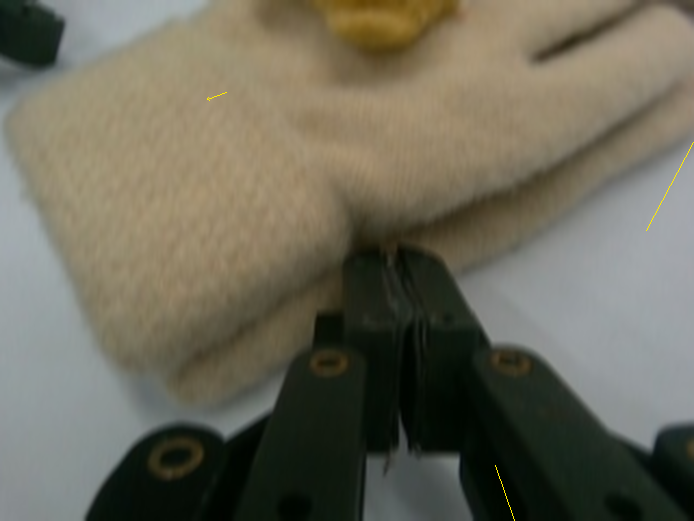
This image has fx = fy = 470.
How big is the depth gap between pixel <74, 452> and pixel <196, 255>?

29 mm

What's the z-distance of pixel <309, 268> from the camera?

89 mm

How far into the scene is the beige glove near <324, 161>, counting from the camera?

90 mm

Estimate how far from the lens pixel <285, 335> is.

96 mm

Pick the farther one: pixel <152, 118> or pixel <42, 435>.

pixel <42, 435>

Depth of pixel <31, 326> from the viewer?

128 mm

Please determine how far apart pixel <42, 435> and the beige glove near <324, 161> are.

96 mm

